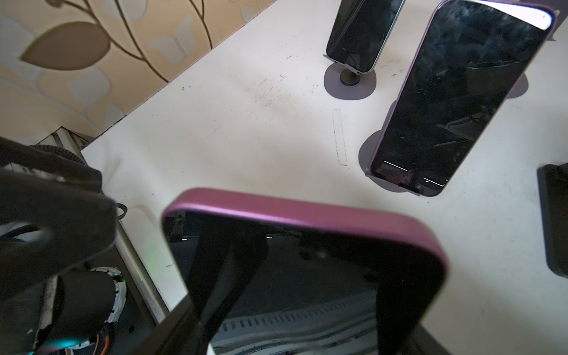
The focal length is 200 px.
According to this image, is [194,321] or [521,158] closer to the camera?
[194,321]

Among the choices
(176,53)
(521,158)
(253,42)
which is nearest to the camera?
(521,158)

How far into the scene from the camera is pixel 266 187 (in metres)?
0.267

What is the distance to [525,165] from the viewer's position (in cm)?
23.9

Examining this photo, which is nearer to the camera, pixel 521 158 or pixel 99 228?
pixel 99 228

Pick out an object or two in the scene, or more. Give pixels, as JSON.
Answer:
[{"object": "purple phone", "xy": [304, 212]}]

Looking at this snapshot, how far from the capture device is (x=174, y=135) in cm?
32.4

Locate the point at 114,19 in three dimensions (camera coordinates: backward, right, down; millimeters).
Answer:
(-329, -294, -236)

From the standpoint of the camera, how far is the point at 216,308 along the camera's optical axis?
0.069 metres

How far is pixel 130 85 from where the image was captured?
15.63 inches

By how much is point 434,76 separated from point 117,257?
1.255ft

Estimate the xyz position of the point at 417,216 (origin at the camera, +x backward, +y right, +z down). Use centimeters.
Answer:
(-23.1, 14.5, 4.9)

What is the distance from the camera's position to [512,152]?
24.7 cm

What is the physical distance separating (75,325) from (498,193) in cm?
44.8

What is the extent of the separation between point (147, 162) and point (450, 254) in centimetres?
41.5

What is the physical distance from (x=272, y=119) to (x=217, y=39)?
30.7cm

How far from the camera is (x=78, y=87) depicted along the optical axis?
1.125ft

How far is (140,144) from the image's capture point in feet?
1.065
